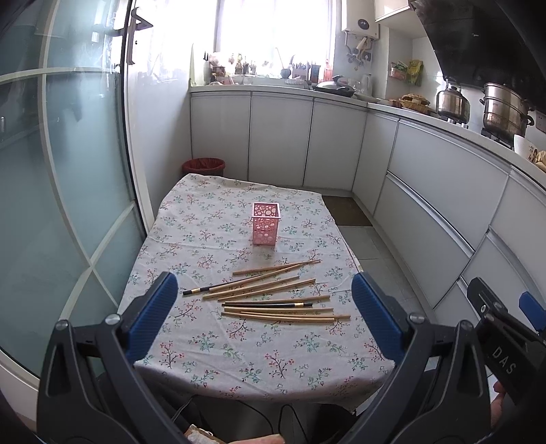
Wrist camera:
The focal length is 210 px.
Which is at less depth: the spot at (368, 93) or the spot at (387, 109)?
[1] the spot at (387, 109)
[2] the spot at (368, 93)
[1]

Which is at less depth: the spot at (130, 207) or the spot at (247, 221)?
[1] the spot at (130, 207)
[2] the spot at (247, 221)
[1]

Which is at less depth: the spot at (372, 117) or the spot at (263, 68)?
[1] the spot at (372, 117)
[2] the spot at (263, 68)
[1]

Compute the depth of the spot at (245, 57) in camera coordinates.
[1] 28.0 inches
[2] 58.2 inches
[2]

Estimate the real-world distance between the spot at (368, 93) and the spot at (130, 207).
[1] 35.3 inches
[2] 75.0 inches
[2]

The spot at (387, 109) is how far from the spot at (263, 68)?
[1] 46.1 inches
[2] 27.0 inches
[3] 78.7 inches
[1]

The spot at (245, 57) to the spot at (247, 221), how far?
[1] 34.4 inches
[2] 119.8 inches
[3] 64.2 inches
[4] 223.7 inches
[3]

